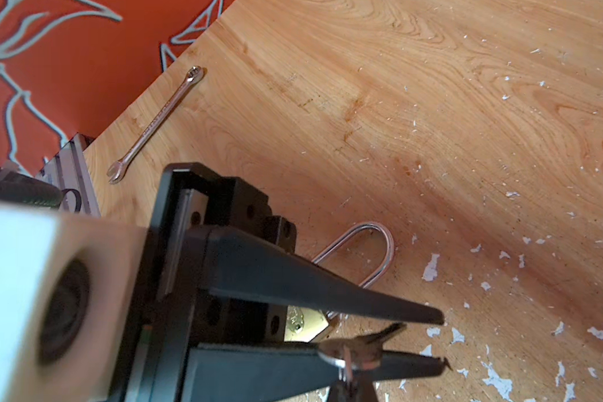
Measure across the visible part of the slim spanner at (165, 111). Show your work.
Actual size ≈ 17.7 cm
Endpoints: (109, 180), (202, 67)
Size in the image = sqrt((202 - 109)^2 + (180 - 67)^2) = 146 px
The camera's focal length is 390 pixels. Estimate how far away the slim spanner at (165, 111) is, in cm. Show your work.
Distance = focal length * actual size / size in the image = 390 * 17.7 / 146 = 47.3 cm
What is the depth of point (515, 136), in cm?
29.0
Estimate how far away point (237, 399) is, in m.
0.118
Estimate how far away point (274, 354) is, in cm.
12.0
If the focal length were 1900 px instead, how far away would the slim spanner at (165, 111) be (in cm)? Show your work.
Distance = focal length * actual size / size in the image = 1900 * 17.7 / 146 = 230.3 cm
